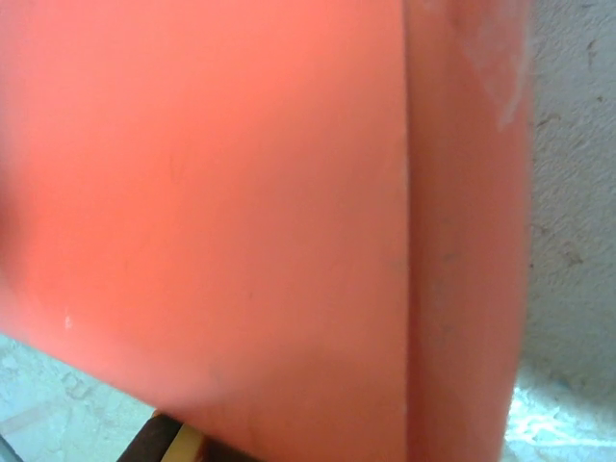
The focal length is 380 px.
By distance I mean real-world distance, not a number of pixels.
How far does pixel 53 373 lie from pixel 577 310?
0.349 m

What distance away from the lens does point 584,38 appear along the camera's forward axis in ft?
0.254

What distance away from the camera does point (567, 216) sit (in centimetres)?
8.3

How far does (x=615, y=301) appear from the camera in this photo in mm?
81

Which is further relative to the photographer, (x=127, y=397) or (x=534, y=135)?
(x=127, y=397)

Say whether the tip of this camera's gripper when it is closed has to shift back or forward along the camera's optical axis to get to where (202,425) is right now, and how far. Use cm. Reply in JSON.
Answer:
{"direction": "back", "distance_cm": 3.4}

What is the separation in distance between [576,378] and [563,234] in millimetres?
34

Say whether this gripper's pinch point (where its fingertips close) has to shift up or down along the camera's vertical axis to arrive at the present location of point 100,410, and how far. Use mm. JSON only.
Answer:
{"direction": "down", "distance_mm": 88}

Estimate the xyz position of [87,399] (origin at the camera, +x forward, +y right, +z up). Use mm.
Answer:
(262, -152, -119)

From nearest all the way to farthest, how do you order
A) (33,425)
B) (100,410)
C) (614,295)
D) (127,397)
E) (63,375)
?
(614,295) < (127,397) < (100,410) < (63,375) < (33,425)

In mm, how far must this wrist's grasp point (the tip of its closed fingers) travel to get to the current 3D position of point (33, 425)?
385

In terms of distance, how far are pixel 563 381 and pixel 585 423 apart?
0.010m

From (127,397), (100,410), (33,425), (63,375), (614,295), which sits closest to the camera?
(614,295)

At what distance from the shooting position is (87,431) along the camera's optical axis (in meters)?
0.270

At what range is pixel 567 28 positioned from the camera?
0.079 metres

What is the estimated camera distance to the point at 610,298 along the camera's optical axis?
0.265 ft

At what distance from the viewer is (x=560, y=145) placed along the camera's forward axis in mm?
82

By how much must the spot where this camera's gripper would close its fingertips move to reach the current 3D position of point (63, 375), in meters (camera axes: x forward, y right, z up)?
(0.190, -0.184, -0.077)

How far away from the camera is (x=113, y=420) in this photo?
0.792ft

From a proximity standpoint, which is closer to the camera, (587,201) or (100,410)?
(587,201)

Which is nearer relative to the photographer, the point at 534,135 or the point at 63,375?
the point at 534,135

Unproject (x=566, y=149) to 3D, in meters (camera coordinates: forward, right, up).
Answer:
(0.082, 0.057, 0.017)

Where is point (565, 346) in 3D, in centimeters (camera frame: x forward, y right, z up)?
(8.7, 6.0, -2.7)

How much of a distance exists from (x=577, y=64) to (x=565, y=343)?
0.062 metres

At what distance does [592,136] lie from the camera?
0.259ft
